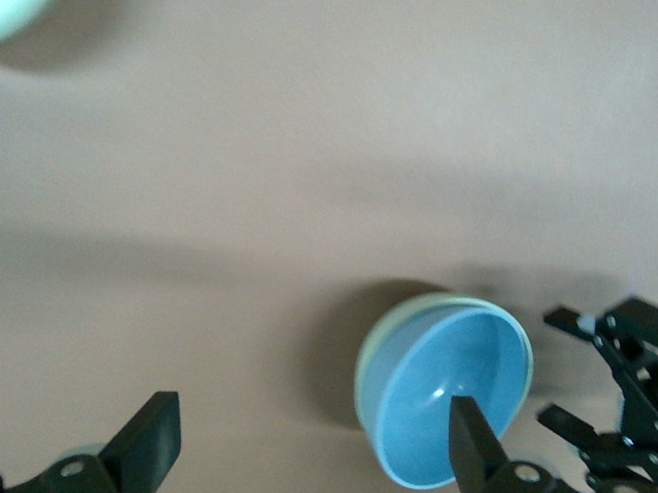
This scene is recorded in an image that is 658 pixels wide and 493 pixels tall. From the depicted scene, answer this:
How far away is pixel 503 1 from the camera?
30.6cm

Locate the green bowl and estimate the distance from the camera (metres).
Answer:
(370,366), 0.314 metres

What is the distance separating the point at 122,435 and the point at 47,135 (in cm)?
23.6

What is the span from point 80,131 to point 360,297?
0.221 m

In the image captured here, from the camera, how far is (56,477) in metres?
0.103

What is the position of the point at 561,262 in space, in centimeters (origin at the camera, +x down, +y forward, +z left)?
(1.3, 37.2, -19.3)

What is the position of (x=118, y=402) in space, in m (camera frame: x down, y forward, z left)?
(0.117, 0.346, 0.157)

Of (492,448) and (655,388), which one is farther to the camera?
(655,388)

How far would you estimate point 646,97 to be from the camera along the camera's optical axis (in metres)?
0.342

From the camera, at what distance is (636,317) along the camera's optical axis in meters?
0.287

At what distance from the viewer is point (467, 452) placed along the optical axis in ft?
0.413

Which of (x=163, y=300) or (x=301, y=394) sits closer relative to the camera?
(x=163, y=300)

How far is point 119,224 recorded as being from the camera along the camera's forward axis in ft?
1.016

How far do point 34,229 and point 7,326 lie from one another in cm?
7.3

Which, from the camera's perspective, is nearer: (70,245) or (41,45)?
(41,45)

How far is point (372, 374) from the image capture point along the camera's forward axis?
0.307m

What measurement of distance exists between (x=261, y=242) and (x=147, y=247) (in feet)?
0.255

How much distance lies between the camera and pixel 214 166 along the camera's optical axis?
30.8 cm
